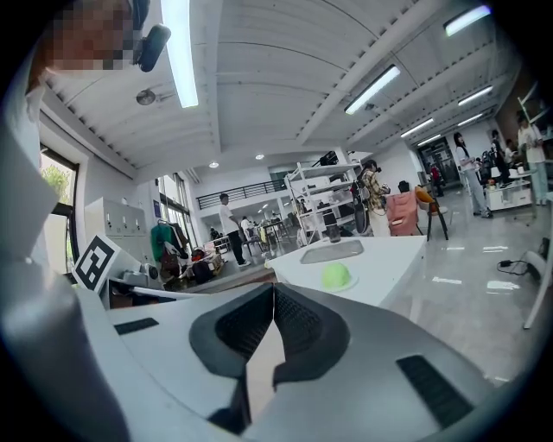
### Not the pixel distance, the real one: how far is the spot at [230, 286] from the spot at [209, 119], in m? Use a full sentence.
The spot at [230, 286] and the spot at [209, 119] are 2.85 meters apart.

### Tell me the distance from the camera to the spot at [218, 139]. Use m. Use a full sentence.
The depth of the spot at [218, 139] is 2.04 meters.

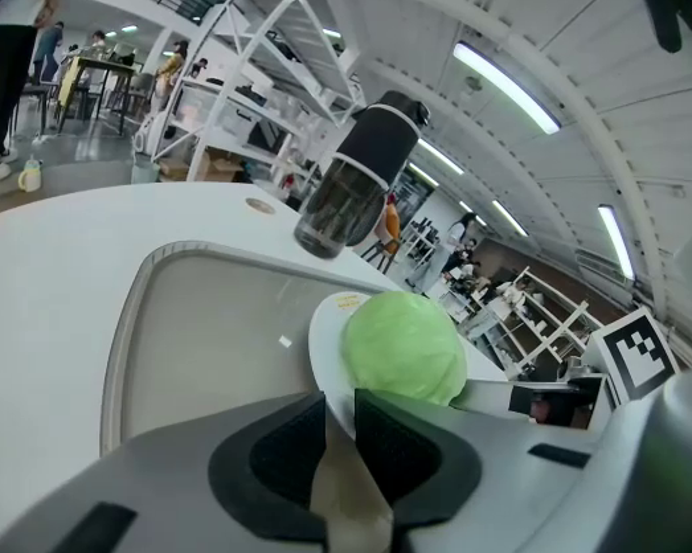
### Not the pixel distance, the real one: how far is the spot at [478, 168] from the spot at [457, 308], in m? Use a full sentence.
The spot at [478, 168] and the spot at [457, 308] are 3.10 meters apart.

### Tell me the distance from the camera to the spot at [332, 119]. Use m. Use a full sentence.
The depth of the spot at [332, 119] is 2.27 meters.

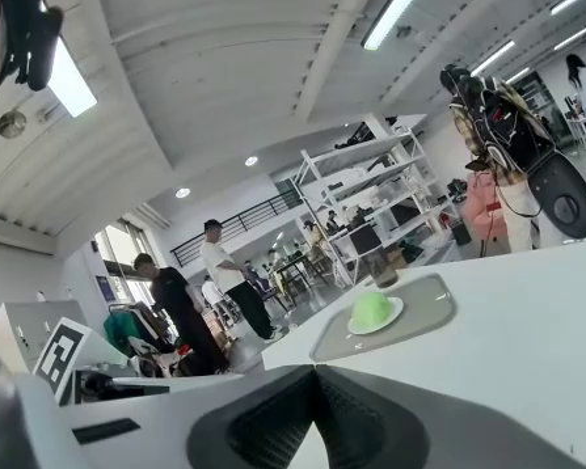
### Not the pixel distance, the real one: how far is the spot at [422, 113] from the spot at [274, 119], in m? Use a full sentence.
The spot at [422, 113] and the spot at [274, 119] are 3.65 meters apart.

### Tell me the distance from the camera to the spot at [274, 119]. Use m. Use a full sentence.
The depth of the spot at [274, 119] is 2.82 meters.

